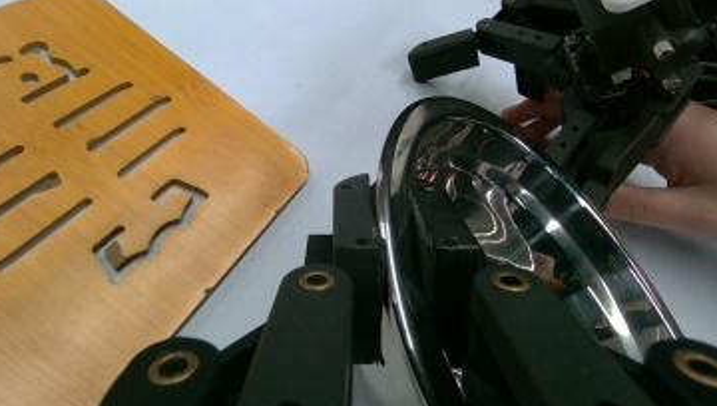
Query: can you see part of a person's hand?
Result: yes, there's a hand on the right side.
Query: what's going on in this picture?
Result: a black gripper is holding the rim of a shiny metal dish on a white surface, with a slotted wooden board on the left and a hand and another black robotic device on the right.
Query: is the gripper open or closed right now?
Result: closed on the dish's rim
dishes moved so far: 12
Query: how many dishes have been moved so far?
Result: 12 dishes have been moved so far.
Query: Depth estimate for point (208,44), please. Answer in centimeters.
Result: 21.1 centimetres
